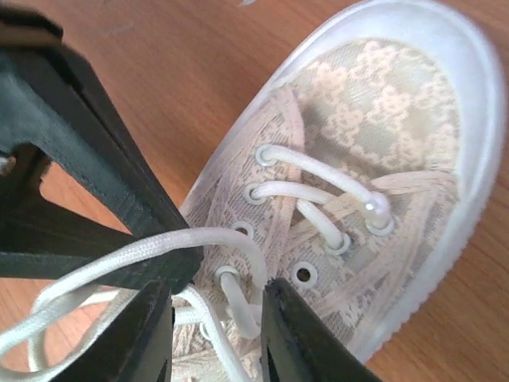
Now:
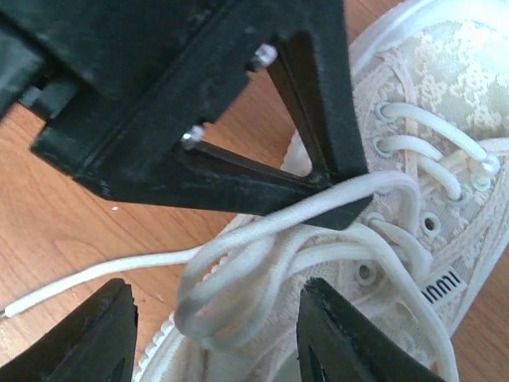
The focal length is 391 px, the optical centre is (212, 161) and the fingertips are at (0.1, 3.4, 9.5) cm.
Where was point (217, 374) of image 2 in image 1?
out of view
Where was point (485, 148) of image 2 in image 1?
[376, 187]
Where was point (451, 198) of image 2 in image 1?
[330, 246]
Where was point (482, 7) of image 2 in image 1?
[389, 22]
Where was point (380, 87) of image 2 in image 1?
[263, 128]
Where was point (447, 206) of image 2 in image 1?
[326, 255]
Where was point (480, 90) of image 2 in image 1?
[400, 114]
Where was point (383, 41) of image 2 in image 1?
[279, 77]
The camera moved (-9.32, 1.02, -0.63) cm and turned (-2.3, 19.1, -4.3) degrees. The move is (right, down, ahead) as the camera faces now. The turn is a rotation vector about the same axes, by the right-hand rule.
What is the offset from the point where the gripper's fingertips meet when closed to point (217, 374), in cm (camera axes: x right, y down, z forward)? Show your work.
Match in image 1: out of view, so can't triangulate
Depth by eye ≈ 11.8 cm
Right of the camera = (x - centre x) * depth / focal length = (217 - 212) * 11.8 / 391 = 0.2 cm
Down from the camera = (y - centre y) * depth / focal length = (374 - 161) * 11.8 / 391 = 6.4 cm
Offset = (right, down, depth) - fingertips = (0.2, 6.4, 11.8) - (0.1, 3.4, 9.5) = (0.1, 3.0, 2.3) cm
Between the fingers? no
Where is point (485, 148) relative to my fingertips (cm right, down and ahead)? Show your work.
Match in image 1: (376, 187)
Lens distortion: small
With the camera's turn undone = (376, 187) rotated by (2.3, -19.1, 4.3) degrees = (235, 176)
Parallax in x = 235 - 485 = -250 px
Pixels from centre = 235 - 212 = 23 px
Depth = (focal length * move right - pixels from centre * move ahead) / parallax = (391 * (-9.32) - 23 * (-0.63)) / (-250) = (-3644.12 - (-14.49)) / (-250) = -3629.63 / (-250) = 14.5 cm
Right of the camera ≈ 10.3 cm
Down from the camera ≈ -0.5 cm
Offset = (right, down, depth) - fingertips = (10.3, -0.5, 14.5) - (0.1, 3.4, 9.5) = (10.2, -3.9, 5.0) cm
Between the fingers? no
